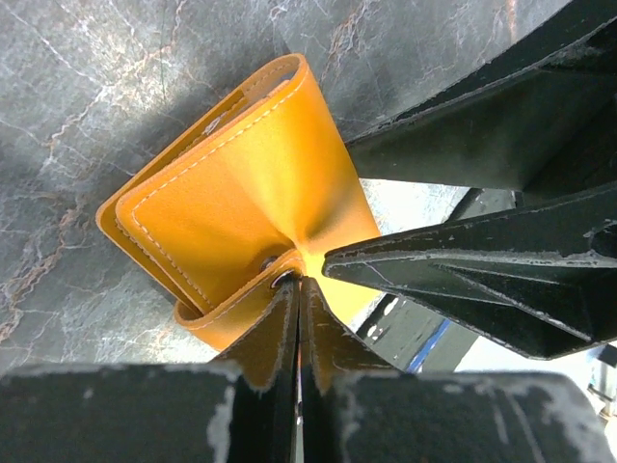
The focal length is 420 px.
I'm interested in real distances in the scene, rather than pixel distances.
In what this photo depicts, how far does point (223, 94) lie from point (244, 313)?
0.224 feet

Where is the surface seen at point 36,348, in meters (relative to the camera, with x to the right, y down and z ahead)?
(-0.078, 0.034, 0.117)

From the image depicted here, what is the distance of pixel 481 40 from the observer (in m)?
0.195

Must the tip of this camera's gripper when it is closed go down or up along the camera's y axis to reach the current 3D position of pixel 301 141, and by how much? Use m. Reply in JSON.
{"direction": "up", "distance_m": 0.045}

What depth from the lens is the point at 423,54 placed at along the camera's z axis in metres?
0.174

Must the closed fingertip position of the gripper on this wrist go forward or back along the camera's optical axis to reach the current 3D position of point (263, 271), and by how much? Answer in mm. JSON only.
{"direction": "back", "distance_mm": 18}

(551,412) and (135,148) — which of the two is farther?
(135,148)

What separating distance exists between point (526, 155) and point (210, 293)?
0.119 metres

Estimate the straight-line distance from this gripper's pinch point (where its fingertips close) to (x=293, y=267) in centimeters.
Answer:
1.4

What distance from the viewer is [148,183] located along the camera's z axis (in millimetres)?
102

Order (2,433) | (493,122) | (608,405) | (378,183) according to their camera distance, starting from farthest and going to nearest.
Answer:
(608,405) → (378,183) → (493,122) → (2,433)

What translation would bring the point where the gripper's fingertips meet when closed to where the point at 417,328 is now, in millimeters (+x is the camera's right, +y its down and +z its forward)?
(69, 39, 102)

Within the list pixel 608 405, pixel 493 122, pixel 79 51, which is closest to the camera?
pixel 79 51

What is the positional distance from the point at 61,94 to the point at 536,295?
13.8 centimetres

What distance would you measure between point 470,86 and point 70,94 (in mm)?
113

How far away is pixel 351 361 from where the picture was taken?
0.077m

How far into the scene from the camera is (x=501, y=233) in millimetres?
104

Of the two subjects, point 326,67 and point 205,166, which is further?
point 326,67

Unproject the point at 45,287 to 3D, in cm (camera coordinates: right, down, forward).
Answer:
(-7.3, 1.6, 11.3)

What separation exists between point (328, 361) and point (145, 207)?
0.060 metres

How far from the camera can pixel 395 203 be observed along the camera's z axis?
0.196 metres

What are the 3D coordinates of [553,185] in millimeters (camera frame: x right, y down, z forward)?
(87, -16, 149)

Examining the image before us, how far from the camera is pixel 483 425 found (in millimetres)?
31

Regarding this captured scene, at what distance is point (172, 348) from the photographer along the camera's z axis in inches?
5.76

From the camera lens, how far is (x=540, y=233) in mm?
98

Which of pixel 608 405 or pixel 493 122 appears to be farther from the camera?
pixel 608 405

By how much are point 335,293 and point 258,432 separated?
0.379 feet
